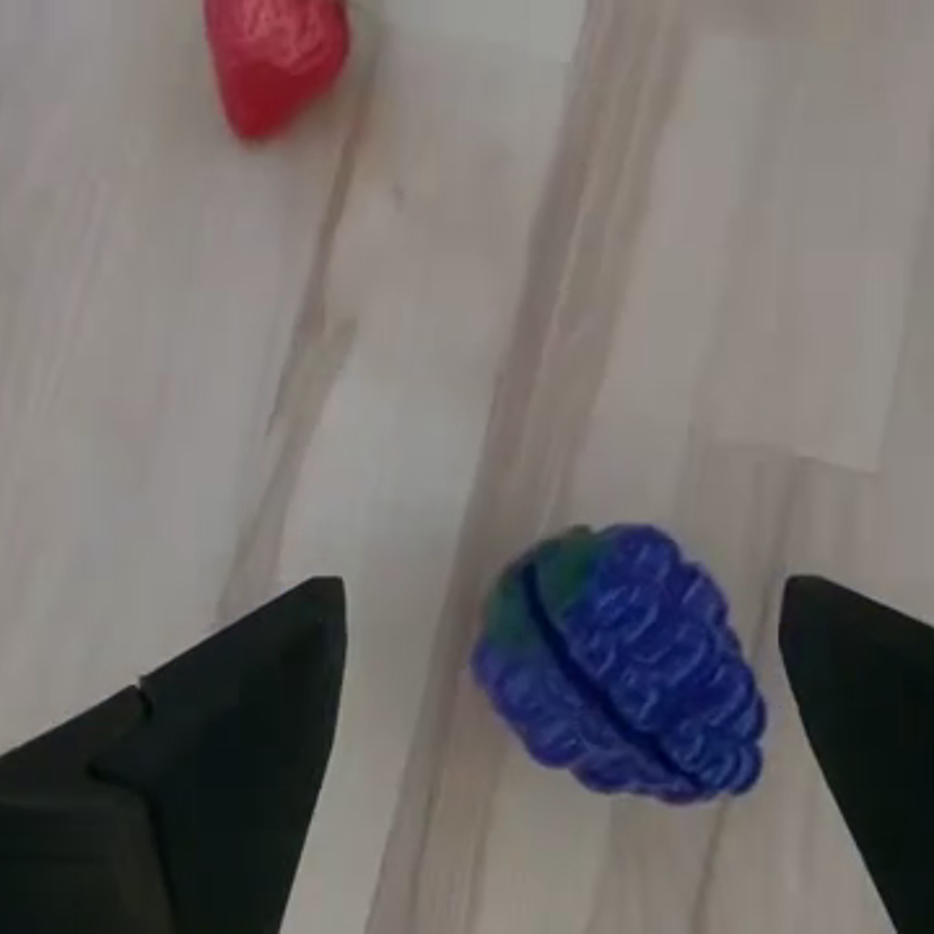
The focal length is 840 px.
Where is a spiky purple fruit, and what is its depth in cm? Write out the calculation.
Pixel: (621, 665)
Edges: (558, 534), (665, 802)
Size in pixels = √((665 − 558)² + (802 − 534)²) = 289 px
Real size ≈ 5.3 cm
Depth = focal length × real size ÷ size in pixels = 840 × 5.3 ÷ 289 = 15.4 cm
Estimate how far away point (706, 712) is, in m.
0.15
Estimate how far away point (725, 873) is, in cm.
18.6
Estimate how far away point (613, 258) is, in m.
0.20
